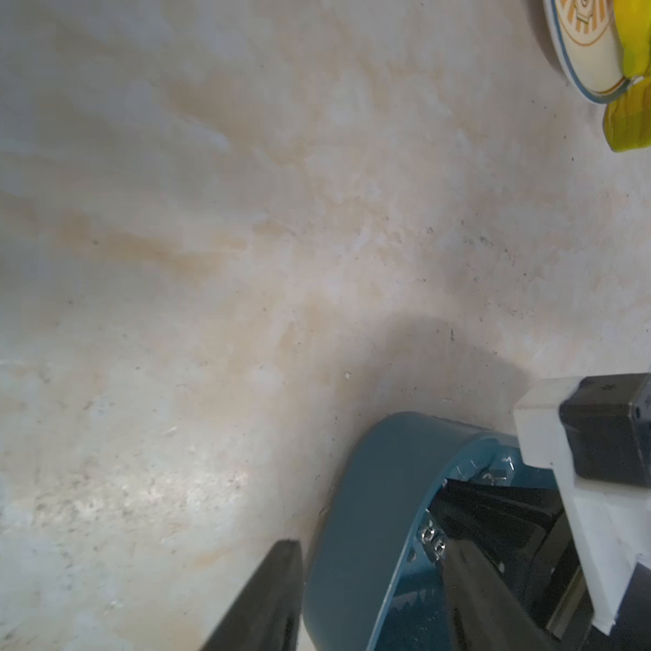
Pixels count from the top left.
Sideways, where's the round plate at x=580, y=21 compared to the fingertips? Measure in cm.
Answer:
right by 15.0
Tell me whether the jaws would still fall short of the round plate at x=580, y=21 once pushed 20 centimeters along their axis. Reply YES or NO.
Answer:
YES
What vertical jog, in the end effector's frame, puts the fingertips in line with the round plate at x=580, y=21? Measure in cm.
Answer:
up by 15.7
